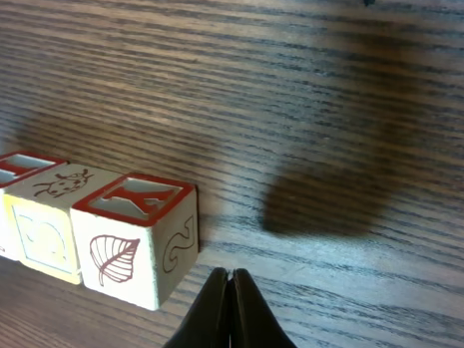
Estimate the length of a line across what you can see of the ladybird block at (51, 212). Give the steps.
Actual size ~ 3.9 cm
Edge pixels: (31, 267), (69, 165)
Apparent size = sqrt((69 - 31)**2 + (267 - 165)**2) = 109 px
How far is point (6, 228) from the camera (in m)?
0.113
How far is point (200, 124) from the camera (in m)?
0.104
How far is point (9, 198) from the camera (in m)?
0.107
